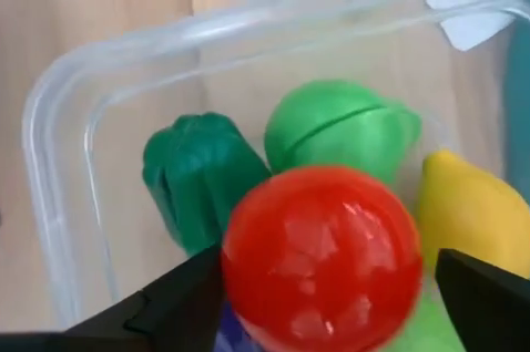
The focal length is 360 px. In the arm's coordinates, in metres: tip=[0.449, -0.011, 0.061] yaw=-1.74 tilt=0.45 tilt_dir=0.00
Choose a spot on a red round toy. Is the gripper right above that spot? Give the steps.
Red round toy: at (320, 260)
Spot straight below the gripper: (330, 262)
Error right in the picture: about -0.002 m
Error up in the picture: about 0.003 m
Picture right, in the arm's axes = (cos(yaw), sin(yaw)) = (cos(-1.74), sin(-1.74)) = (-0.168, -0.986)
Picture up, in the arm's axes = (-sin(yaw), cos(yaw)) = (0.986, -0.168)
Move = error right * picture right + error up * picture up = -0.002 * (-0.168, -0.986) + 0.003 * (0.986, -0.168) = (0.003, 0.001) m
Goal = tip + move = (0.449, -0.011) + (0.003, 0.001) = (0.452, -0.010) m
Length of the move = sqrt(0.003^2 + 0.001^2) = 0.003 m
Lined up (within 0.02 m)? 0.003 < 0.02, so yes
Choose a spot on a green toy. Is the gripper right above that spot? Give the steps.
Green toy: at (193, 177)
Spot straight below the gripper: (330, 262)
Error right in the picture: about -0.042 m
Error up in the picture: about 0.025 m
Picture right, in the arm's axes = (cos(yaw), sin(yaw)) = (cos(-1.74), sin(-1.74)) = (-0.168, -0.986)
Picture up, in the arm's axes = (-sin(yaw), cos(yaw)) = (0.986, -0.168)
Move = error right * picture right + error up * picture up = -0.042 * (-0.168, -0.986) + 0.025 * (0.986, -0.168) = (0.032, 0.037) m
Goal = tip + move = (0.449, -0.011) + (0.032, 0.037) = (0.481, 0.026) m
Length of the move = sqrt(0.032^2 + 0.037^2) = 0.049 m
Lined up (within 0.02 m)? 0.049 >= 0.02, so no
